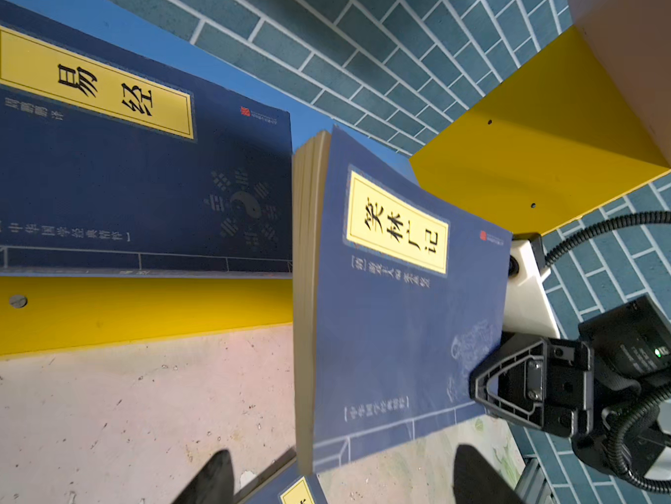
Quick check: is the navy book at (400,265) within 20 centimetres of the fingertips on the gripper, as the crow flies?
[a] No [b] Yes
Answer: b
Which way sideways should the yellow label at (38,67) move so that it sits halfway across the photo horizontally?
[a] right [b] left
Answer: a
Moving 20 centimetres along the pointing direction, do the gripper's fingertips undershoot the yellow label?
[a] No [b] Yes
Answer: a
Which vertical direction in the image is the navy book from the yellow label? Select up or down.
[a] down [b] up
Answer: a
